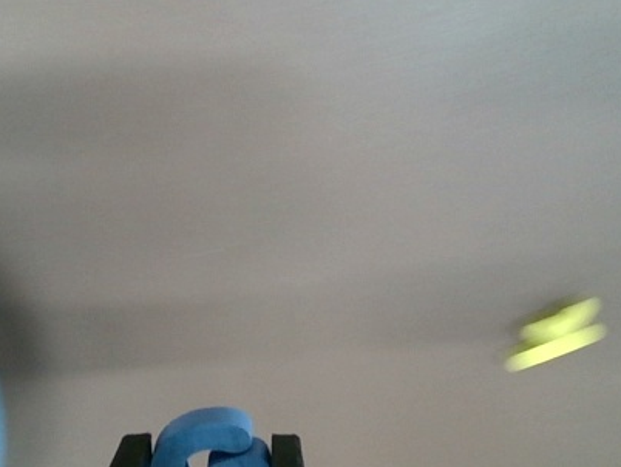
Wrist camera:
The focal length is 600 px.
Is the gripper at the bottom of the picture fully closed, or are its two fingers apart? The gripper's two fingers are apart, so it is not fully closed.
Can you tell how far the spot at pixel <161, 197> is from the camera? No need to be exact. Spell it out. twenty-four centimetres
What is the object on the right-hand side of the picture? A small, blurred, bright yellow object
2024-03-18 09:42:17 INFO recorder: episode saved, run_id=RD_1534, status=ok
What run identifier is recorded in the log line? The run identifier recorded in the log line is RD_1534.
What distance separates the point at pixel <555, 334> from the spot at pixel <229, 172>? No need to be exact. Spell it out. sixteen centimetres
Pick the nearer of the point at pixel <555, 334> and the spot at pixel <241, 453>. the spot at pixel <241, 453>
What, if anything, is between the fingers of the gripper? A curved blue object
